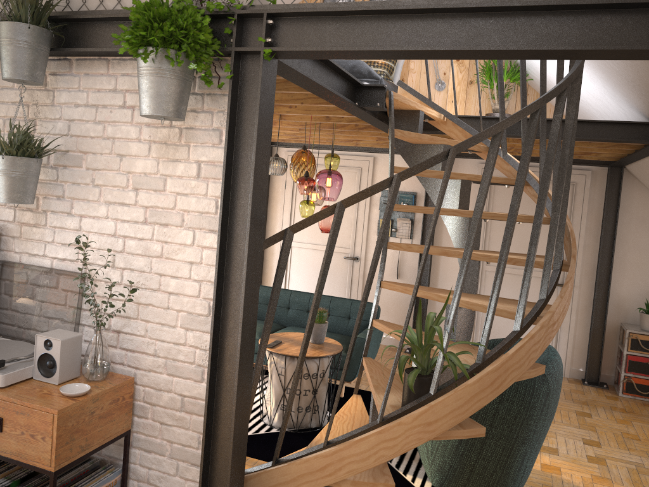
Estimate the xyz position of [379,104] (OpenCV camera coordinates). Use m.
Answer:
(0.34, -0.70, 3.41)

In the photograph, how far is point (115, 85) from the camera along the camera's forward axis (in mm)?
2482

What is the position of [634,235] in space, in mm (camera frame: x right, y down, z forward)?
(3320, 171, 6009)

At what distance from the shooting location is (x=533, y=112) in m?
2.49

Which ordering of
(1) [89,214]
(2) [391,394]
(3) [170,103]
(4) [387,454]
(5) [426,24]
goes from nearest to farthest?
(5) [426,24] < (3) [170,103] < (4) [387,454] < (1) [89,214] < (2) [391,394]

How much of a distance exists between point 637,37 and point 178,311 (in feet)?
6.48

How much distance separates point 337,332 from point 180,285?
3389 mm

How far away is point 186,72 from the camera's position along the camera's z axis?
7.02 feet

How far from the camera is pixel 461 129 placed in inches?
165

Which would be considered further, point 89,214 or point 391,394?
point 391,394

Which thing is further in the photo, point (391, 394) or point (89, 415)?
point (391, 394)

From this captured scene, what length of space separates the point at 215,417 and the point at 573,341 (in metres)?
5.11

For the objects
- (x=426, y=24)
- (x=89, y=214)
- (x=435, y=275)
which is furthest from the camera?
(x=435, y=275)

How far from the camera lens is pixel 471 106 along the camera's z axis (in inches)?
256

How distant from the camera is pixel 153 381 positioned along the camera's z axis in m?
2.45

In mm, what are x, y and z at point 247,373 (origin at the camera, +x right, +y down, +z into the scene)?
(-312, 621, 2273)

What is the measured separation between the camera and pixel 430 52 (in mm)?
1955

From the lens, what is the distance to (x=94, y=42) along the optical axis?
247 cm

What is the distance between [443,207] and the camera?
3.66 meters

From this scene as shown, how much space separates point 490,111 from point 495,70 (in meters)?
0.80

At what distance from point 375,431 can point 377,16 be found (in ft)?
5.32

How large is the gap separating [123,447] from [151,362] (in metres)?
0.39

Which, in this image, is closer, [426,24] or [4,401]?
[426,24]
